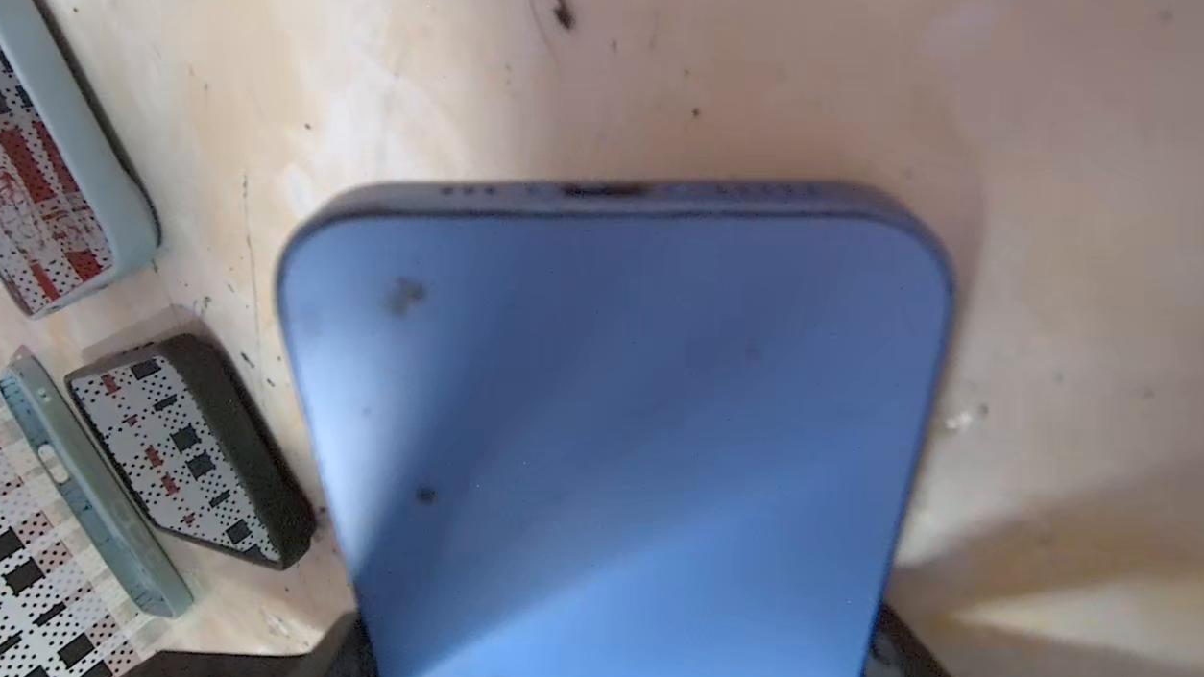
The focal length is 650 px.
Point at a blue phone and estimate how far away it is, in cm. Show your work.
Position in the image: (511, 440)
Edges: (335, 530), (899, 527)
Size in the image = sqrt((899 - 335)**2 + (530 - 527)**2) = 564 px
Real size ~ 6.7 cm
Distance = focal length * real size / size in the image = 650 * 6.7 / 564 = 7.7 cm
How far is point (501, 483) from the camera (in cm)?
7.4
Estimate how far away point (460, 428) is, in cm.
7.1
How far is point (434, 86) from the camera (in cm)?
9.9
